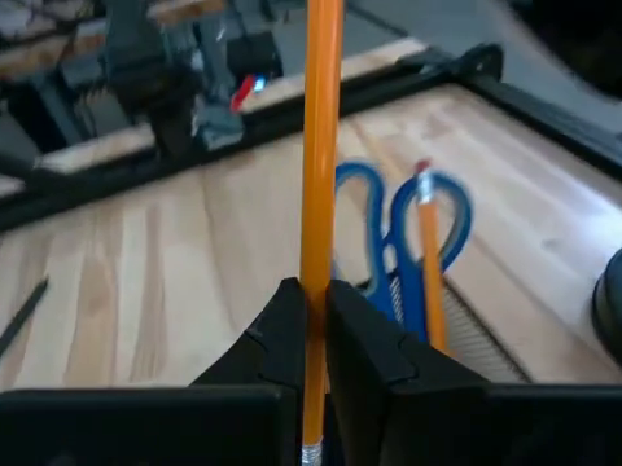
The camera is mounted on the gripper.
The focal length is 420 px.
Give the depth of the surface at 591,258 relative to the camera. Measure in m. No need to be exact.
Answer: Around 0.33 metres
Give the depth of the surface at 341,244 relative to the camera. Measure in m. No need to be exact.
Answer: Around 0.38 metres
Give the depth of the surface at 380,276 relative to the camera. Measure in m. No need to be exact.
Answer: Around 0.21 metres
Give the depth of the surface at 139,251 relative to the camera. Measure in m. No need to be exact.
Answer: Around 0.42 metres
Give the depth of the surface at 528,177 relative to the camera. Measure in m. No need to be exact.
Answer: Around 0.40 metres
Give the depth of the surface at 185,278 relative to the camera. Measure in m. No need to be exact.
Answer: Around 0.38 metres
